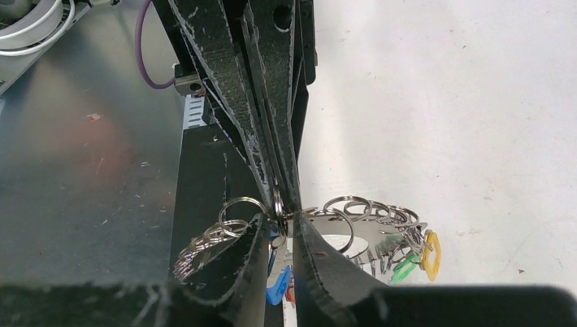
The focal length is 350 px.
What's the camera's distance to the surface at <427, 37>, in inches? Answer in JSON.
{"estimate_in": 19.9}
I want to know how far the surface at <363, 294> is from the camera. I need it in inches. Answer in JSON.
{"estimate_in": 2.7}
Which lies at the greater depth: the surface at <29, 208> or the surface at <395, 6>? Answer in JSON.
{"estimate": "surface at <395, 6>"}
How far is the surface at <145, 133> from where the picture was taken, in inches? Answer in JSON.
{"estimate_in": 19.6}
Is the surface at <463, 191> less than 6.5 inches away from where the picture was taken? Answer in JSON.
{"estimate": false}
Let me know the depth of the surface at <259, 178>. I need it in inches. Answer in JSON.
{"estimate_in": 5.9}
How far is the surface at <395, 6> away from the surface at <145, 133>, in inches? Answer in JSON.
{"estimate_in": 16.6}
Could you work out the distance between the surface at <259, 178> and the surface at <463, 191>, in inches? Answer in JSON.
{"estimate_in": 12.0}
